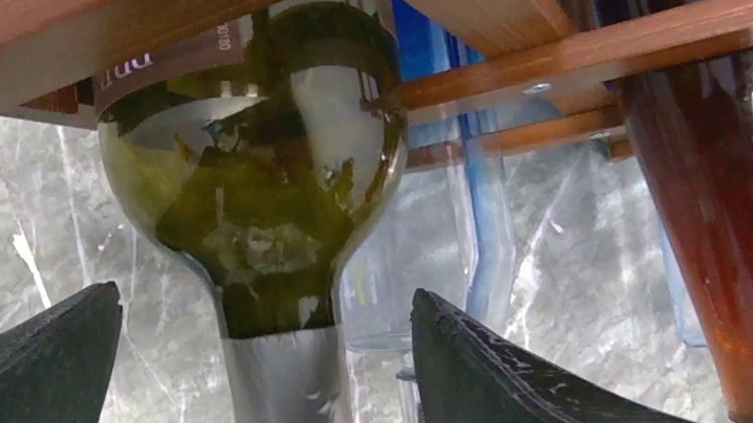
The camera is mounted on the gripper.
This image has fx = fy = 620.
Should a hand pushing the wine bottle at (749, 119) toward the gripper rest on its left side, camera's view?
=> No.
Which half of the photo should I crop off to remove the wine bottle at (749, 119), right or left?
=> Right.
